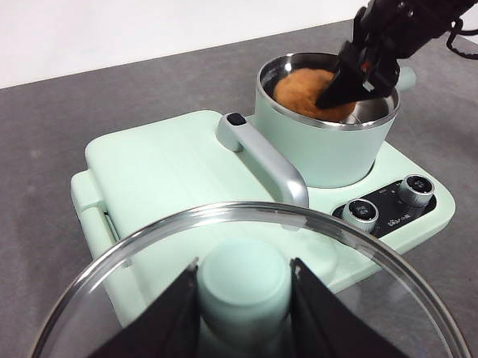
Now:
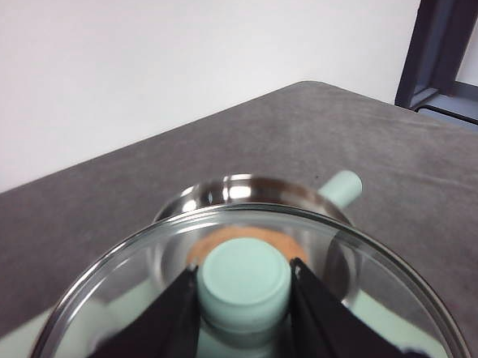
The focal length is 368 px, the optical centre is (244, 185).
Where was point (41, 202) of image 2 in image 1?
[169, 71]
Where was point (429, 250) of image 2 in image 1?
[463, 152]
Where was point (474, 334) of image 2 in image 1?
[477, 205]
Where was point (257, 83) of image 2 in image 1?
[350, 6]
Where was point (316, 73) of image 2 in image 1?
hidden
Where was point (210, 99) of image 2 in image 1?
[305, 13]
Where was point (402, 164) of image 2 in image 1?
[465, 91]
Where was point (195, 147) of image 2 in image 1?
[285, 51]
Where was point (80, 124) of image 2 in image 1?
[201, 16]
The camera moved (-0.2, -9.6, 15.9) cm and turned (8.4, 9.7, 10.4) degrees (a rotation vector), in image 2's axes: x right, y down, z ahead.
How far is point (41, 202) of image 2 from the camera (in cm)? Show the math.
Match in image 1: (169, 71)
Lens distortion: small
Without the rotation = (169, 71) rotated by (-8.4, -9.7, -10.4) degrees = (90, 145)
Disparity in y = 145 − 202 = -57 px
Pixels from centre = 145 − 185 = -40 px
Depth = (focal length × move down − pixels from centre × move ahead) / disparity = (368 × (-9.6) − (-40) × 15.9) / (-57) = (-3532.8 − (-636)) / (-57) = -2896.8 / (-57) = 50.8 cm
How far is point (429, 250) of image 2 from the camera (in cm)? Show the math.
Match in image 1: (463, 152)
Lens distortion: small
Without the rotation = (463, 152) rotated by (-8.4, -9.7, -10.4) degrees = (381, 176)
Disparity in y = 176 − 250 = -74 px
Pixels from centre = 176 − 185 = -9 px
Depth = (focal length × move down − pixels from centre × move ahead) / disparity = (368 × (-9.6) − (-9) × 15.9) / (-74) = (-3532.8 − (-143.1)) / (-74) = -3389.7 / (-74) = 45.8 cm
